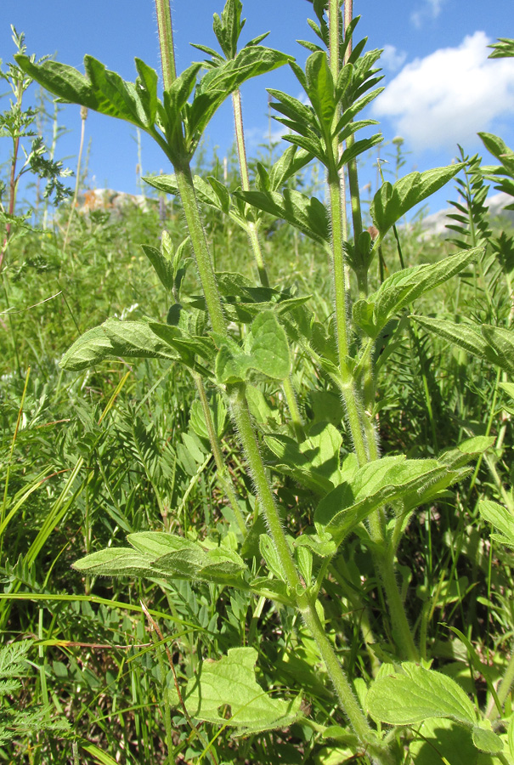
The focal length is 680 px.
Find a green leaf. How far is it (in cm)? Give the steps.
Pixel: (167, 560)
Opposite edges: (74, 563), (245, 567)
Size in the image = sqrt((245 - 74)^2 + (567 - 563)^2) = 171 px
Actual size ≈ 6.2 cm
Distance = focal length * actual size / size in the image = 680 * 6.2 / 171 = 24.7 cm
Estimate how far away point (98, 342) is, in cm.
25.9
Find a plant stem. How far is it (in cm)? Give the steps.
Pixel: (262, 484)
Opposite edges: (231, 385), (296, 592)
Size in the image = sqrt((296 - 231)^2 + (592 - 385)^2) = 217 px
Actual size ≈ 7.9 cm
Distance = focal length * actual size / size in the image = 680 * 7.9 / 217 = 24.8 cm
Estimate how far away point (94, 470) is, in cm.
34.7
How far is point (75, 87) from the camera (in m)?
0.228
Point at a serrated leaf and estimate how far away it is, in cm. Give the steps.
Pixel: (381, 490)
Opposite edges: (314, 518), (457, 470)
Size in the image = sqrt((457 - 314)^2 + (518 - 470)^2) = 151 px
Actual size ≈ 5.4 cm
Distance = focal length * actual size / size in the image = 680 * 5.4 / 151 = 24.3 cm
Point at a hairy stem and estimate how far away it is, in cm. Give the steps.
Pixel: (218, 456)
Opposite edges: (194, 373), (244, 536)
Size in the image = sqrt((244 - 194)^2 + (536 - 373)^2) = 170 px
Actual size ≈ 8.1 cm
Distance = focal length * actual size / size in the image = 680 * 8.1 / 170 = 32.4 cm
